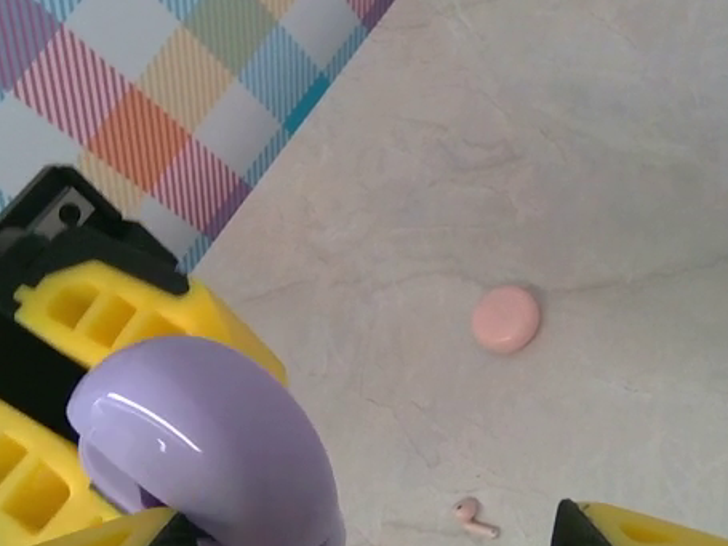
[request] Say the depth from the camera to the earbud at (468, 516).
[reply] It's 389 mm away.
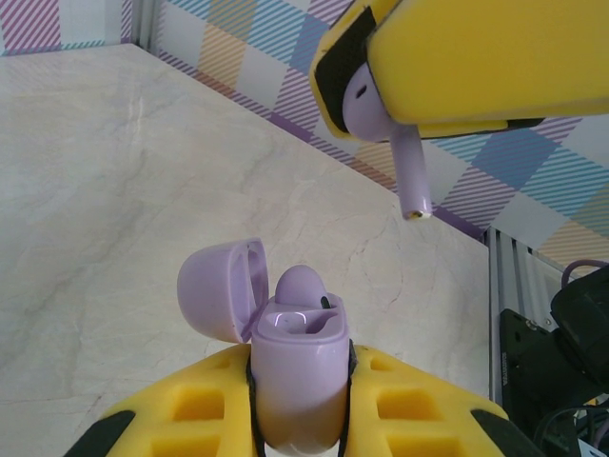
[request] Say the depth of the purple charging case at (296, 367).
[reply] It's 67 mm away.
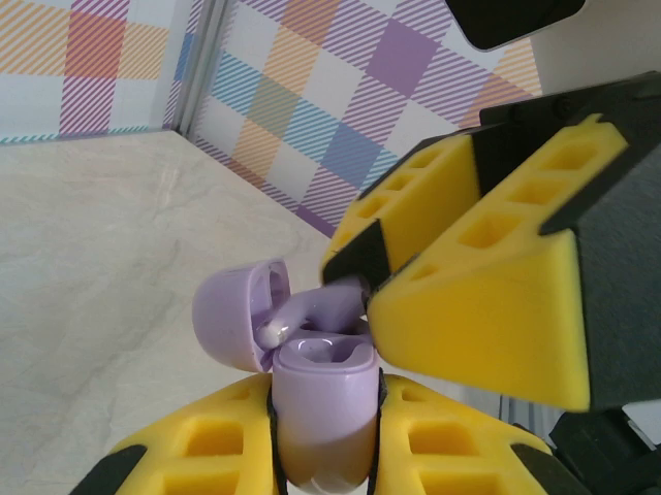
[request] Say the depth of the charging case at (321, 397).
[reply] It's 67 mm away.
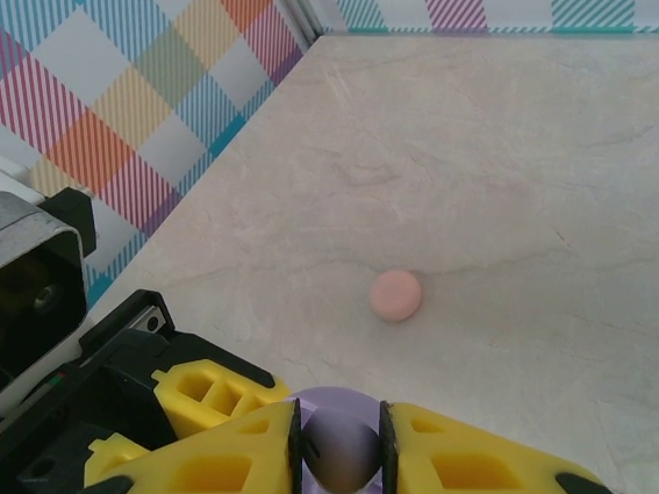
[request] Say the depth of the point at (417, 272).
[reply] It's 440 mm away.
